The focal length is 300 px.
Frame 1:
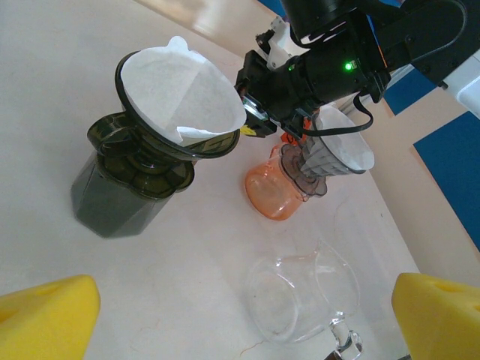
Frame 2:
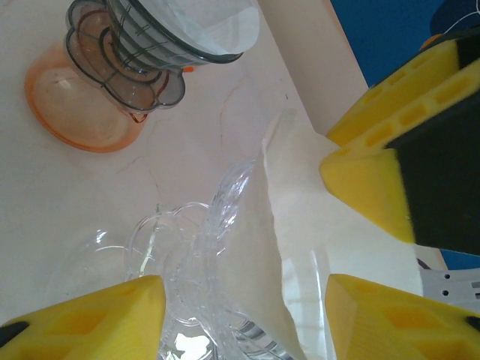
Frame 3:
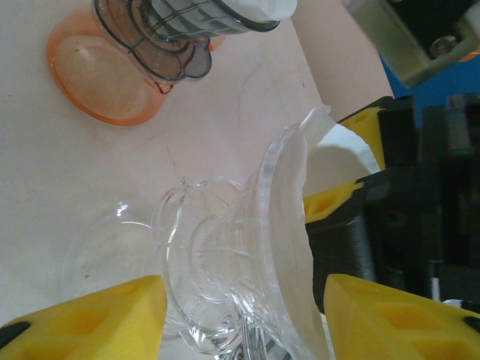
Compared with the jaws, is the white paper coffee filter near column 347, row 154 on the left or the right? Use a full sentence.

Horizontally, the white paper coffee filter near column 347, row 154 is offset from the gripper to the right.

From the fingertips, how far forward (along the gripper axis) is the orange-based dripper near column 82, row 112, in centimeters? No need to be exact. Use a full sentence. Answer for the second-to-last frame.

The orange-based dripper near column 82, row 112 lies ahead of the gripper tips, along the gripper axis, by 21 centimeters.

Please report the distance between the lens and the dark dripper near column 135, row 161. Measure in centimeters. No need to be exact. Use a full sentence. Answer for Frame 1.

The z-distance from the camera to the dark dripper near column 135, row 161 is 26 centimeters.

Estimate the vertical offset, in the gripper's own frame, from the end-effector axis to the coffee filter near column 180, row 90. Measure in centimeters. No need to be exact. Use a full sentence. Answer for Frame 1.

In tool coordinates, the vertical delta from the gripper's pointing axis to the coffee filter near column 180, row 90 is 3 centimeters up.

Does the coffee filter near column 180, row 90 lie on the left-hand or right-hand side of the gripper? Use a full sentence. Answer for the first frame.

To line up with the coffee filter near column 180, row 90, the gripper must shift left.

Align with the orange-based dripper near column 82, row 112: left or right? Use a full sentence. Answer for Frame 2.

The side of the gripper that the orange-based dripper near column 82, row 112 is on is the left.

